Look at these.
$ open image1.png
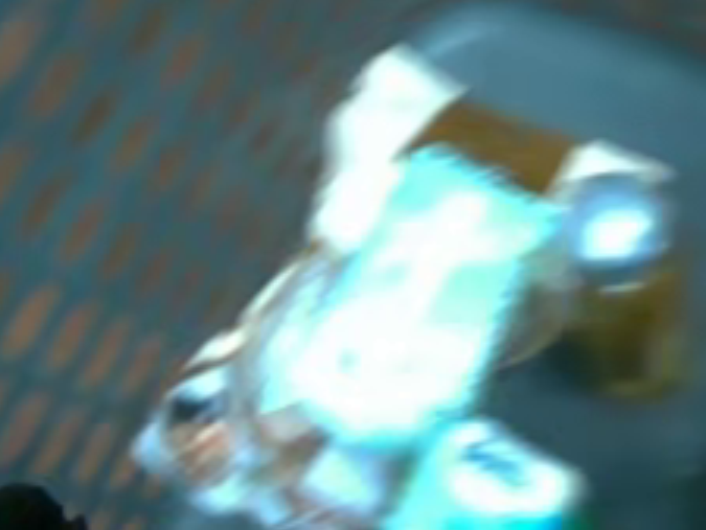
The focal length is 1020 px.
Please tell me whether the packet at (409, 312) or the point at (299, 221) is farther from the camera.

The point at (299, 221) is farther.

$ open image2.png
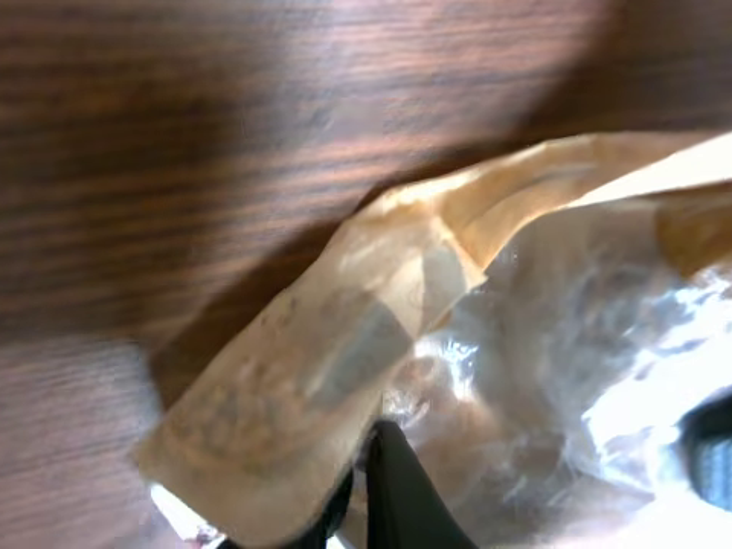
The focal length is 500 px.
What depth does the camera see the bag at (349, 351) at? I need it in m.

It's roughly 0.087 m from the lens.

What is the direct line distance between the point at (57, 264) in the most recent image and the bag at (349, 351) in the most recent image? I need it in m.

Close to 0.054 m.

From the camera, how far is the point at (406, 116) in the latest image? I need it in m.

0.093 m or so.

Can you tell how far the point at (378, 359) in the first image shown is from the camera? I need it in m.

I'd say 0.429 m.

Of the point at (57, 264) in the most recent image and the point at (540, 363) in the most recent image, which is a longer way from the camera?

My answer is the point at (540, 363) in the most recent image.

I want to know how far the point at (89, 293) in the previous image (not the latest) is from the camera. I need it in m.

It's about 0.407 m away.

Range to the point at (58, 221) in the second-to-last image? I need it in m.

The depth is 0.382 m.

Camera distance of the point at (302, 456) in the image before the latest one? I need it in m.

0.450 m or so.

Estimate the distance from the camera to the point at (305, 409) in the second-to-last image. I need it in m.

I'd say 0.446 m.

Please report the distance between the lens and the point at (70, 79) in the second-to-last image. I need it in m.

That's 0.362 m.

